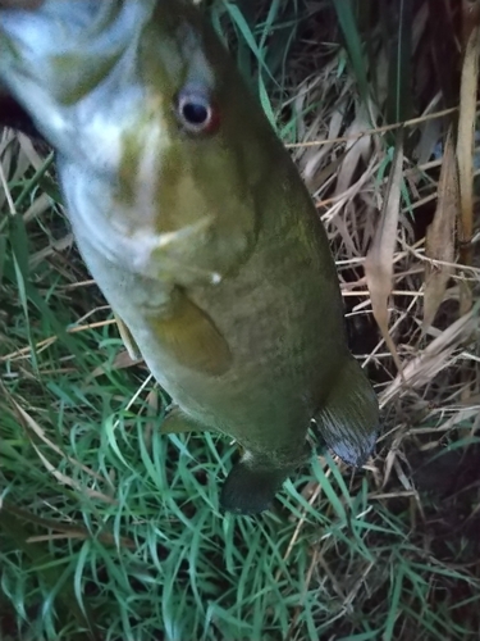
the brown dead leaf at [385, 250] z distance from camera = 75.2 cm
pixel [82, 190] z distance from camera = 49.7 cm
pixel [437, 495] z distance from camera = 96.0 cm
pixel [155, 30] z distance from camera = 46.9 cm
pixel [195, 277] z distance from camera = 53.6 cm
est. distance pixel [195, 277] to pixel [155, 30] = 12.2 cm
